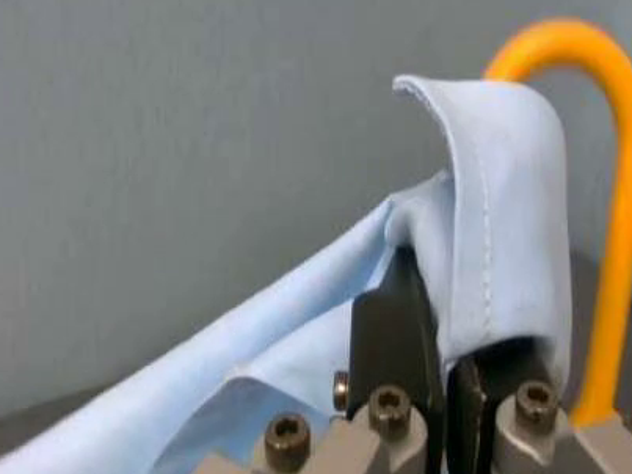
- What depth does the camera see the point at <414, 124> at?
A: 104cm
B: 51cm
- B
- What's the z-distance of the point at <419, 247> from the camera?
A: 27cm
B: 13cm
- B
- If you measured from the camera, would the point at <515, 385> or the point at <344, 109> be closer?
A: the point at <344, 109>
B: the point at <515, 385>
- B
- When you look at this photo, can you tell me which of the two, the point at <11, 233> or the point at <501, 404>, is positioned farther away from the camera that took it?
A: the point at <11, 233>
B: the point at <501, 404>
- A
